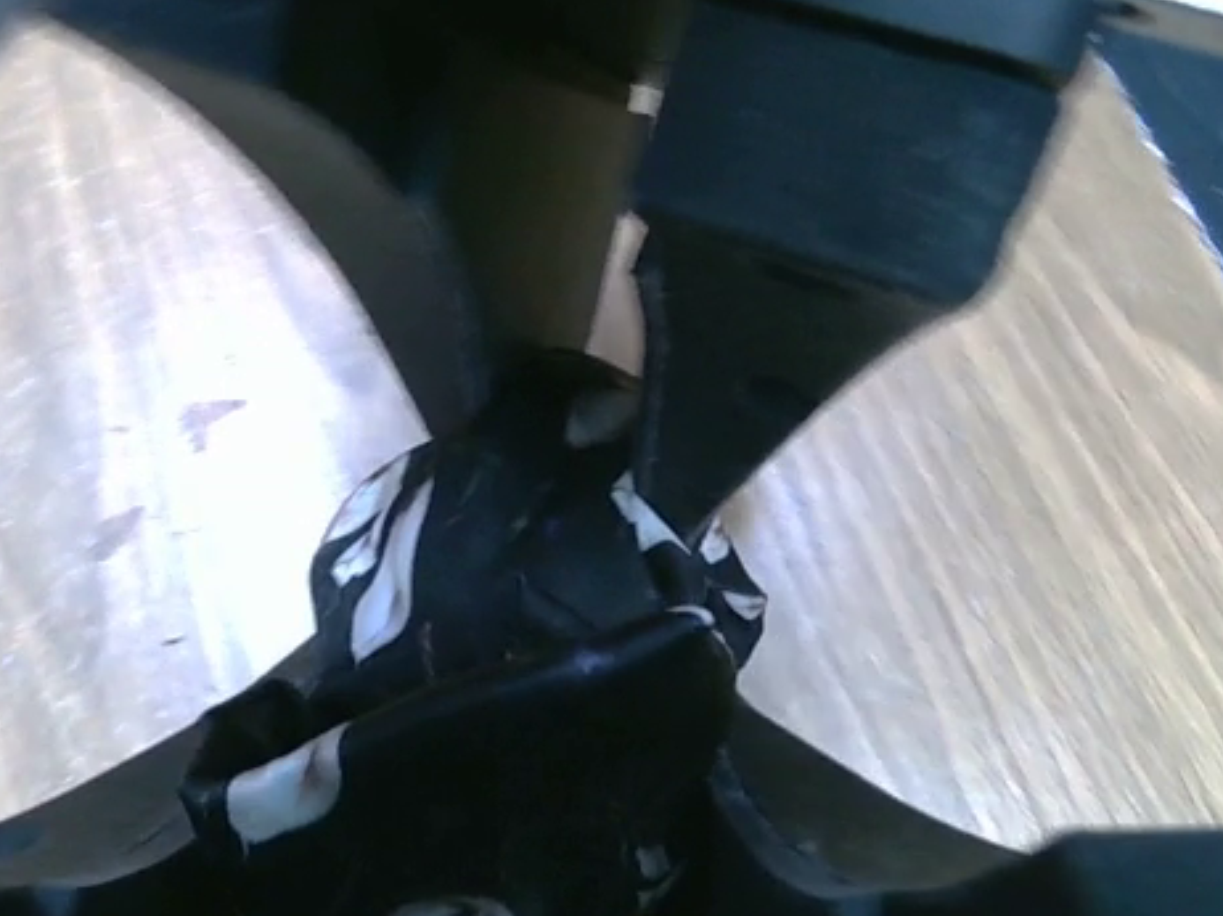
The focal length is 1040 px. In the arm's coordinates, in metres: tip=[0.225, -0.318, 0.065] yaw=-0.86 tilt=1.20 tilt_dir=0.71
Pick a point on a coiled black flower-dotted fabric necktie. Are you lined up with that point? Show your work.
Coiled black flower-dotted fabric necktie: pixel (451, 824)
Going straight down, the gripper lands at: (518, 700)
Error right in the picture ≈ -0.001 m
Error up in the picture ≈ -0.027 m
Picture right, in the arm's axes = (cos(yaw), sin(yaw)) = (cos(-0.86), sin(-0.86)) = (0.652, -0.758)
Picture up, in the arm's axes = (-sin(yaw), cos(yaw)) = (0.758, 0.652)
Move = error right * picture right + error up * picture up = -0.001 * (0.652, -0.758) + (-0.027) * (0.758, 0.652) = (-0.021, -0.017) m
New position = tip + move = (0.225, -0.318) + (-0.021, -0.017) = (0.204, -0.335) m
Length of the move = sqrt((-0.021)^2 + (-0.017)^2) = 0.027 m
Lined up (within 0.02 m)? 0.027 >= 0.02, so no
